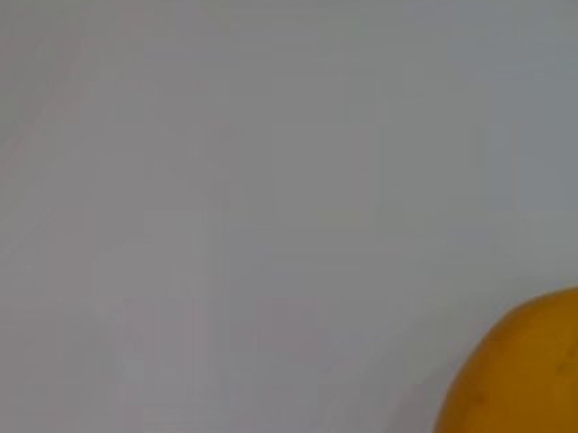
In this picture, how far from the camera is the spot at column 433, row 253? Tell me briefly. Estimated at 0.264m.
how far away is the plain tabletop seen at column 224, row 135 from the camera in this shot
Tell me briefly. Estimated at 0.311m.
Next, the distance between the spot at column 290, row 87 and the plain tabletop seen at column 224, row 135. Tell me briefly. Roughly 0.037m.
What's the depth of the spot at column 71, row 37 in this frame? Tell me briefly. Roughly 0.363m from the viewpoint.
What depth would a depth sensor at the camera report for the spot at column 186, row 49? Tell me briefly. About 0.350m.
Of the spot at column 187, row 328 and the spot at column 260, row 111, which one is farther from the camera? Answer in a sentence. It would be the spot at column 260, row 111.
Quick one: depth of the spot at column 290, row 87? Tell me briefly. Roughly 0.327m from the viewpoint.
